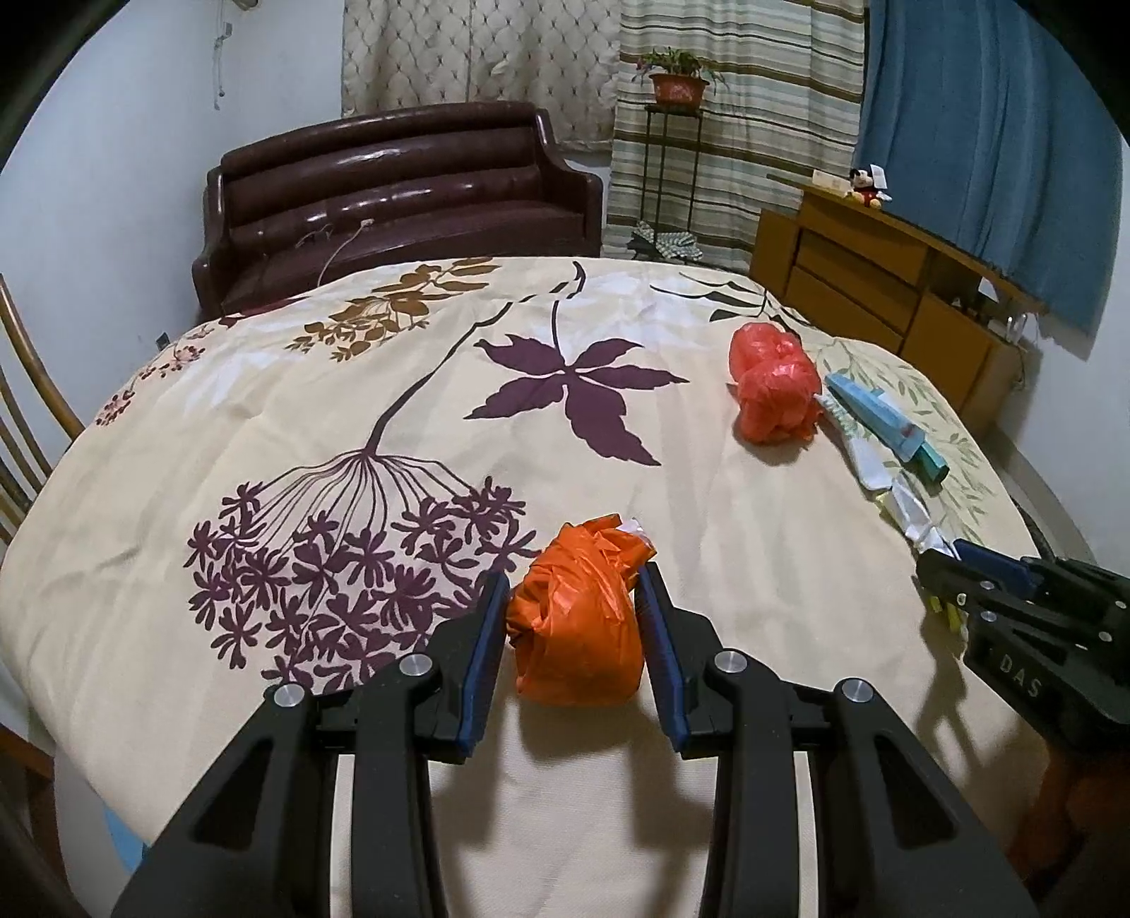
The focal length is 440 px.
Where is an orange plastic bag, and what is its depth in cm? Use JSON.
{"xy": [571, 616], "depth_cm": 9.4}
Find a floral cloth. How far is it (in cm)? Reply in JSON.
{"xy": [304, 489], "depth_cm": 17.6}
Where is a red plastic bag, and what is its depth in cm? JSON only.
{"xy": [775, 374], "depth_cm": 19.7}
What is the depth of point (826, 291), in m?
1.47
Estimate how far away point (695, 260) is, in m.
2.17
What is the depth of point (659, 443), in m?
0.21
